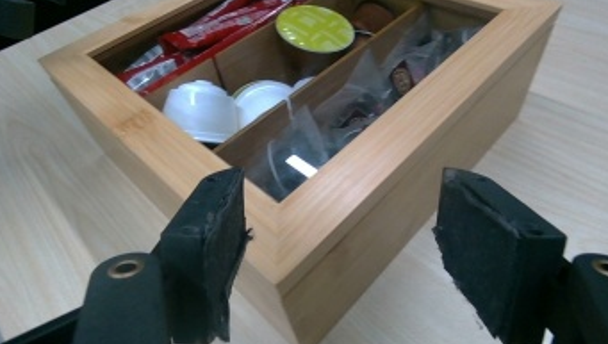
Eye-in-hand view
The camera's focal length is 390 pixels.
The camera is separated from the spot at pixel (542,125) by 27.7 cm.
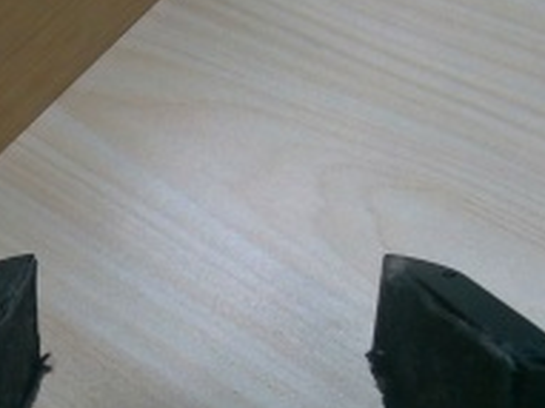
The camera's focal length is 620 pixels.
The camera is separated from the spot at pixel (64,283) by 13.6 cm.
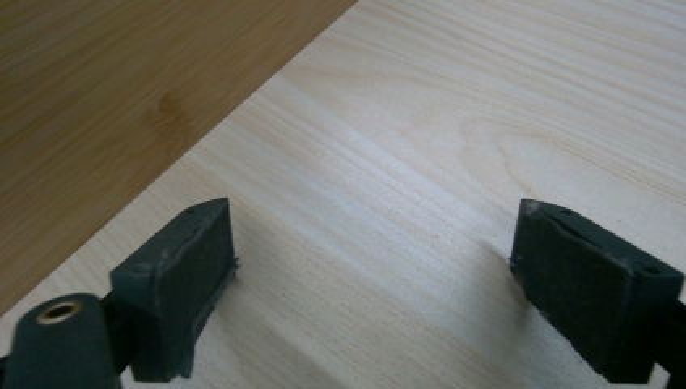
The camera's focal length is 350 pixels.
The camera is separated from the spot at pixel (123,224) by 10.8 cm.
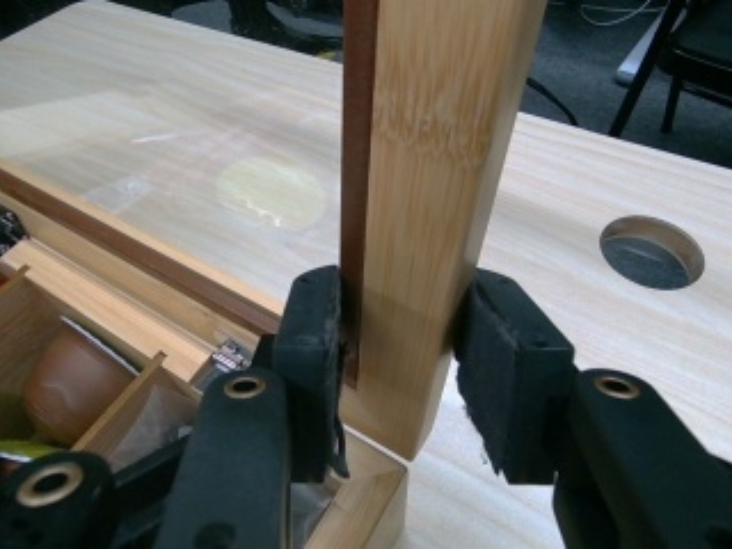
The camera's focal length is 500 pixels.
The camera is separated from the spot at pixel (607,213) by 27.6 cm.
